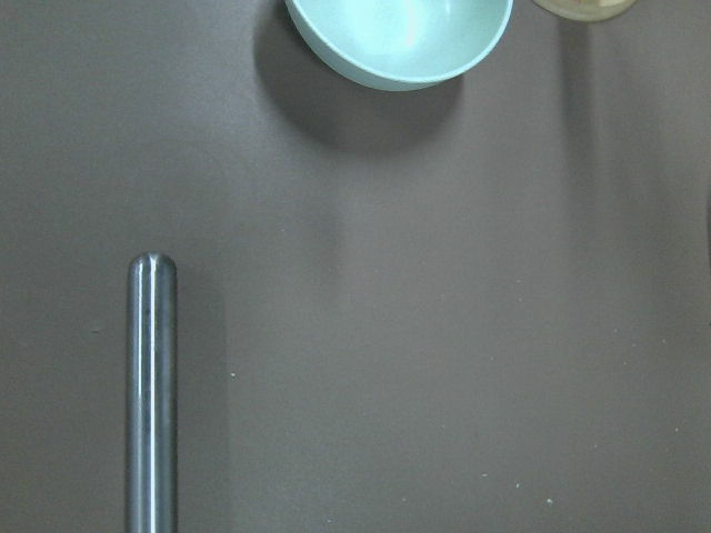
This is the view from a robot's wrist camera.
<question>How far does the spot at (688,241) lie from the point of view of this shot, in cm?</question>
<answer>38.0</answer>
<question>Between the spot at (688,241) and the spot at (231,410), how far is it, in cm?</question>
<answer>34.3</answer>
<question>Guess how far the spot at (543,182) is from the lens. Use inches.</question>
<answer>13.7</answer>
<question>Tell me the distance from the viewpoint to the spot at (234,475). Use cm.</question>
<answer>28.1</answer>
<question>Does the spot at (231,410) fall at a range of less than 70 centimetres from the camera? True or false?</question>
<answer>true</answer>
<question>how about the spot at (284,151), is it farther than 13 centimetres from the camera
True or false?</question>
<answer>true</answer>
